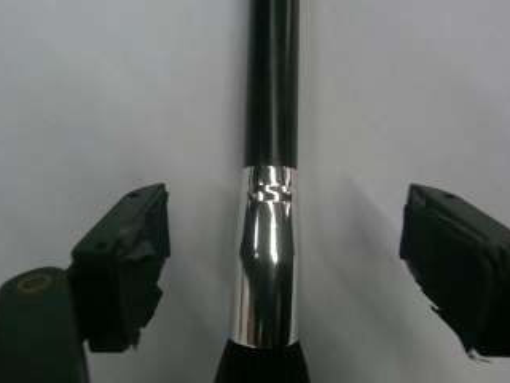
Q1. How far is the chrome ferrule at (x=266, y=259) from me, looking through this camera, in m? Number only.
A1. 0.096

Q2. How far is the brush handle at (x=271, y=149) from me, looking through this camera, in m? Number only.
A2. 0.102

Q3. Find the true width of the chrome ferrule at (x=266, y=259). Answer in m. Number only.
A3. 0.017

